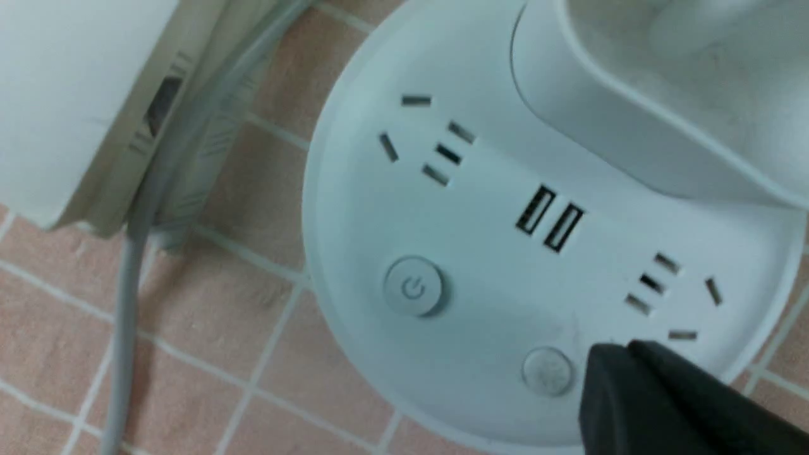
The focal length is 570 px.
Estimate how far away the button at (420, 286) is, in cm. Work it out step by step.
True size ≈ 1.6 cm
Edge pixels: (383, 286), (442, 286)
Size in the image = 442 - 383 = 59 px
Depth = focal length × true size / size in the image = 570 × 1.6 / 59 = 15.5 cm
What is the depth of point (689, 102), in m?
0.149
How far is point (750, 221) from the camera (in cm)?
14.9
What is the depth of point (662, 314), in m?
0.153
